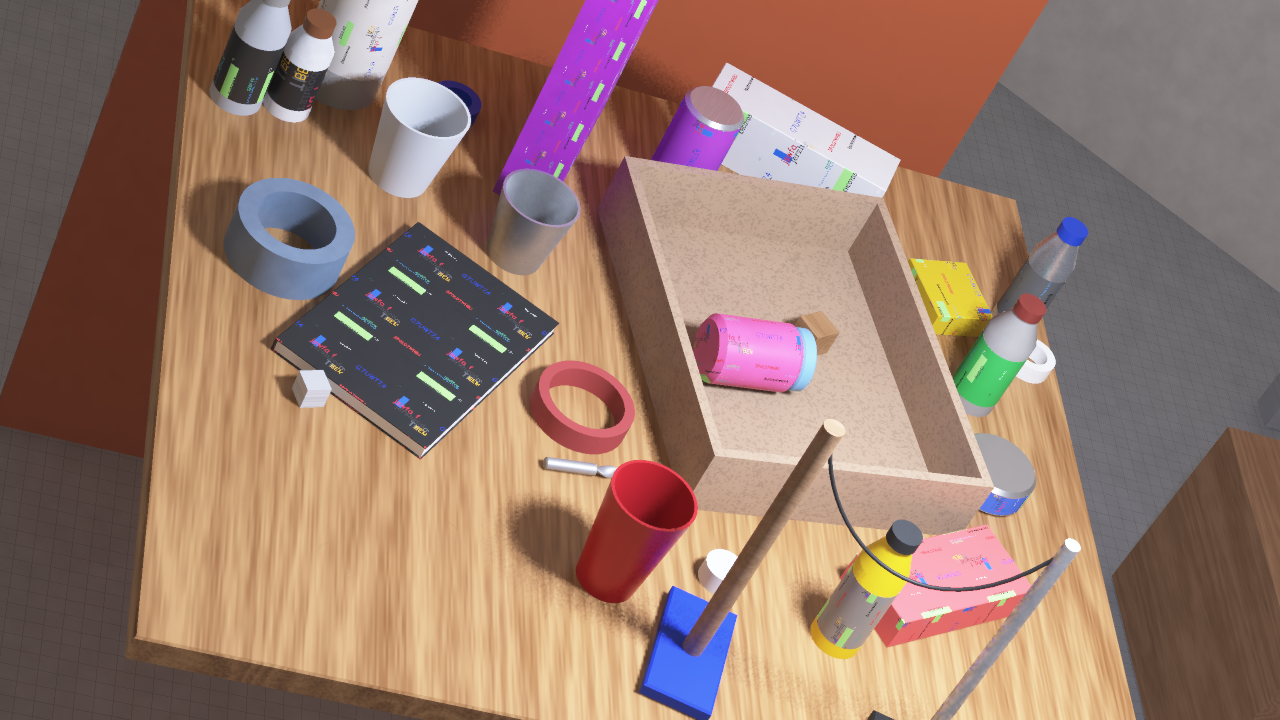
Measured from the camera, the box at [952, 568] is 8.6 ft away.
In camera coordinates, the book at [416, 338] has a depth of 8.5 ft.
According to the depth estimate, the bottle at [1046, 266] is 9.6 ft from the camera.
